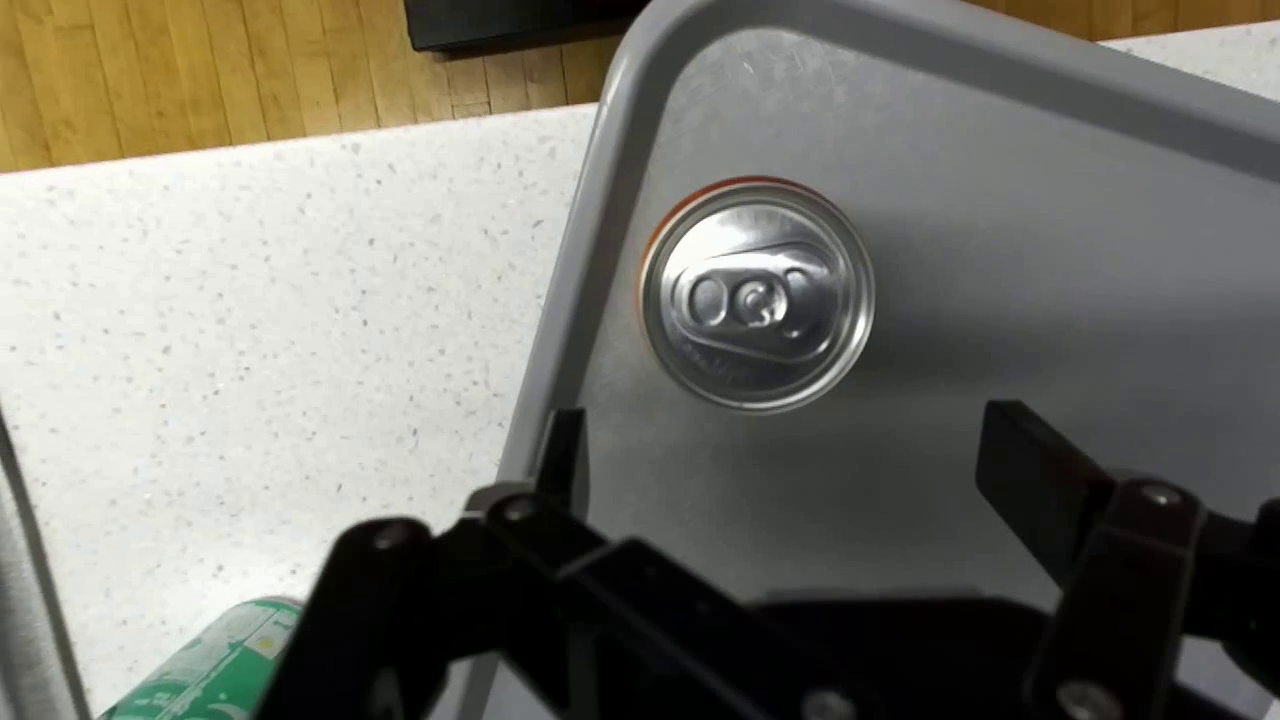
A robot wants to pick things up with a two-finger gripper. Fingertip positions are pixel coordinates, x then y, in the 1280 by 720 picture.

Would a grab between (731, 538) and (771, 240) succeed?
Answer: No

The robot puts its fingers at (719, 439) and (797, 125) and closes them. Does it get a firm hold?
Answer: Yes

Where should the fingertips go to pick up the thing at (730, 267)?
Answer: [[636, 375], [862, 194]]

